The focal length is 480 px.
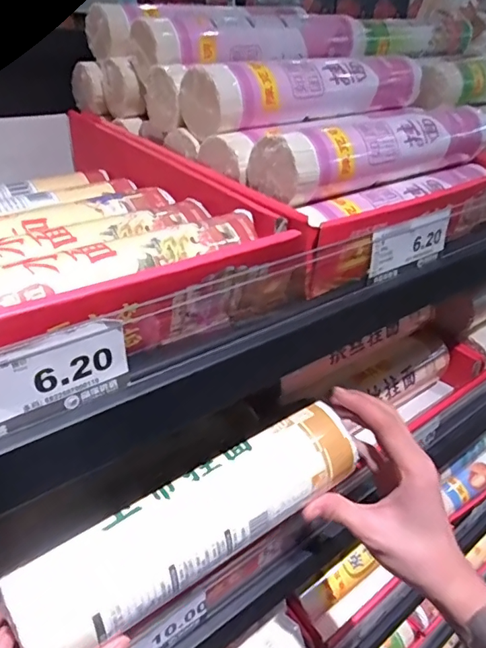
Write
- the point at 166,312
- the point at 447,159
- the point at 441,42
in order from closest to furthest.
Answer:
1. the point at 166,312
2. the point at 447,159
3. the point at 441,42

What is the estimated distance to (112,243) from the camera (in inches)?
10.04

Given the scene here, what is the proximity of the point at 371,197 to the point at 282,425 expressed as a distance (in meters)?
0.178

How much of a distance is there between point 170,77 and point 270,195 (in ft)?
0.428

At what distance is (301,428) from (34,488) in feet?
0.670

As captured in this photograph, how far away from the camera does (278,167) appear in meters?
0.308

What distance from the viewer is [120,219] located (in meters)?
0.304

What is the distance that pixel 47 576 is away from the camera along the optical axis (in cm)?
25.3

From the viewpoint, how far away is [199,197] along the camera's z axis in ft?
1.132

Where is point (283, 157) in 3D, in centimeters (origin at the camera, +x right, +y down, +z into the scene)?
(2.6, -10.4, 30.1)

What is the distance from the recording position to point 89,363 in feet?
0.721

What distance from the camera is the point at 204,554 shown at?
0.290 metres

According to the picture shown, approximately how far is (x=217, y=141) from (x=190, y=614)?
1.105ft

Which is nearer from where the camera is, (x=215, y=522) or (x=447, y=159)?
(x=215, y=522)

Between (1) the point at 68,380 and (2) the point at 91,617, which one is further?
(2) the point at 91,617

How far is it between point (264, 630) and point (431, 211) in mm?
481

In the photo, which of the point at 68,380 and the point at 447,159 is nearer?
the point at 68,380

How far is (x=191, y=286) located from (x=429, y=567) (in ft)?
0.863

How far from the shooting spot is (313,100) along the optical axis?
37.7 cm

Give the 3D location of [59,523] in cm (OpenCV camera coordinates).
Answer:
(-14.0, 15.2, 36.7)

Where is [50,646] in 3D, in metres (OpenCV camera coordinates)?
(-0.097, 0.162, 0.240)

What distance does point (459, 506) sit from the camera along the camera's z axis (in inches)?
28.14

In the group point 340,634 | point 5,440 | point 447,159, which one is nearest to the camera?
point 5,440
